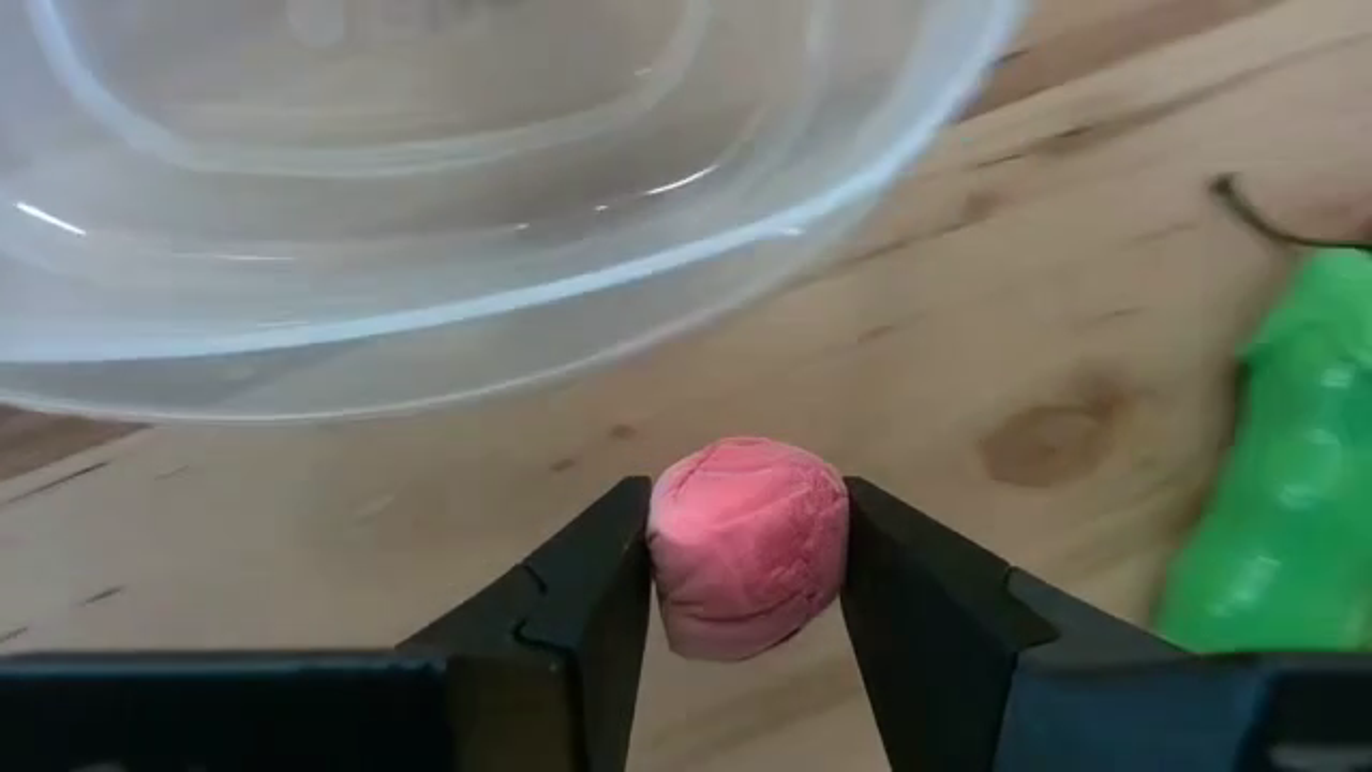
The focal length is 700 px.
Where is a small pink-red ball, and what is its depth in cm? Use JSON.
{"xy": [747, 545], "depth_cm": 8.2}
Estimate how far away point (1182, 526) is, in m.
0.137
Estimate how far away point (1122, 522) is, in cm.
13.6
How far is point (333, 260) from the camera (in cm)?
10.5
